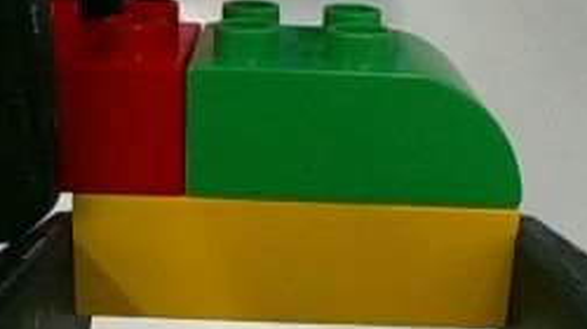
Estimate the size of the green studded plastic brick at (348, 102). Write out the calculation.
Physical span ≈ 4.0 cm
Opposite edges: (187, 97), (485, 108)
Span in pixels = √((485 - 187)² + (108 - 97)²) = 298 px
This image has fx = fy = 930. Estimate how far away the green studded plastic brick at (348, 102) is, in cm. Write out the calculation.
Depth = focal length × physical span / span in pixels = 930 × 4.0 / 298 = 12.5 cm
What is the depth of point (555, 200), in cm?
44.6
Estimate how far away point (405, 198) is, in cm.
13.0
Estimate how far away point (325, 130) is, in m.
0.127
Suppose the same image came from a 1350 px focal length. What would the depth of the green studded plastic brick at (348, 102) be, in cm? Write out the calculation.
Depth = focal length × physical span / span in pixels = 1350 × 4.0 / 298 = 18.1 cm
